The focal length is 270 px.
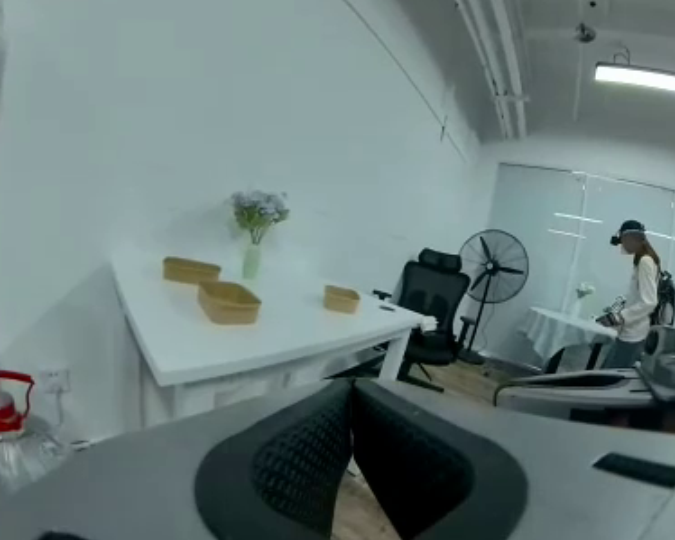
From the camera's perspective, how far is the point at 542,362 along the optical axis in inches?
106.21

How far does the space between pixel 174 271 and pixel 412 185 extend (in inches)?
70.63

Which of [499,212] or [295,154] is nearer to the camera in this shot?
[295,154]

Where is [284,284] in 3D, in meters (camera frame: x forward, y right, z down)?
(1.041, -0.205, 0.057)

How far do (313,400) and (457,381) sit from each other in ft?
8.953

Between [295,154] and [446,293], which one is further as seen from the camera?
[446,293]

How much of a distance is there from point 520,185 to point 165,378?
12.713 ft

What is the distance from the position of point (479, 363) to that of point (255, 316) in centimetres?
294.5

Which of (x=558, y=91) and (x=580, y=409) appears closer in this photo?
(x=580, y=409)

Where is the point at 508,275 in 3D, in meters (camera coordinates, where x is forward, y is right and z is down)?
(2.695, 1.869, 0.084)

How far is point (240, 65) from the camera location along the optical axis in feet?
2.683

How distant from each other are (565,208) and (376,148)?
2.768 m

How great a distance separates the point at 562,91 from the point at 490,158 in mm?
1475

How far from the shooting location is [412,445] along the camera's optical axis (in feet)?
0.246

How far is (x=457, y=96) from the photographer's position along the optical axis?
2352 mm

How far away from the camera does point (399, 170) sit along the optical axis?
1.819 m

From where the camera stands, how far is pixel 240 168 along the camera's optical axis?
961 millimetres

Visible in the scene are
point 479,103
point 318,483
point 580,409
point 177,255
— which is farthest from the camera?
point 479,103

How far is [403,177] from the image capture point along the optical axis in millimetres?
1877

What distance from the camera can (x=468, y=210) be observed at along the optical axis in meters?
3.301

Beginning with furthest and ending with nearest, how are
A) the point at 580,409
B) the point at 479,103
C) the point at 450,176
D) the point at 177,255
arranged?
the point at 479,103, the point at 450,176, the point at 177,255, the point at 580,409

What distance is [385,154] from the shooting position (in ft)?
5.366

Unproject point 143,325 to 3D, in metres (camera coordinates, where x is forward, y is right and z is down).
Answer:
(0.425, -0.341, 0.103)
